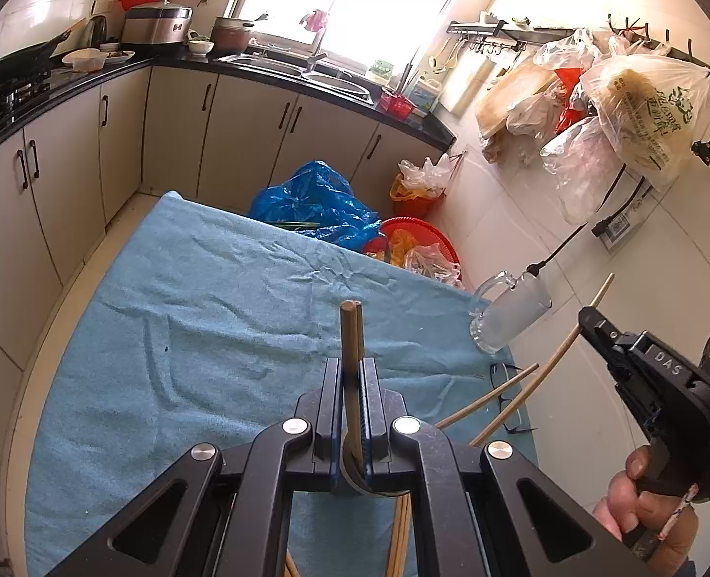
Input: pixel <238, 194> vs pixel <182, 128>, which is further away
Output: Of pixel <238, 194> and pixel <182, 128>, the more distant from the viewpoint is pixel <238, 194>.
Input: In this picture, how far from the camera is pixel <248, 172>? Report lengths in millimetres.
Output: Pixel <248, 172> is at a depth of 1288 mm.
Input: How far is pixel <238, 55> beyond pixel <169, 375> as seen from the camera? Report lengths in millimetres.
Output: The depth of pixel <238, 55> exceeds that of pixel <169, 375> by 827 mm.
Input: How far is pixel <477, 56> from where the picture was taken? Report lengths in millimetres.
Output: Pixel <477, 56> sits 1023 mm from the camera.
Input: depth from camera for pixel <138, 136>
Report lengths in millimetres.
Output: Measured from the camera, pixel <138, 136> is 1015 mm away.
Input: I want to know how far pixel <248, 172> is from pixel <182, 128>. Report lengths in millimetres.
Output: Between pixel <248, 172> and pixel <182, 128>, the distance is 408 mm.
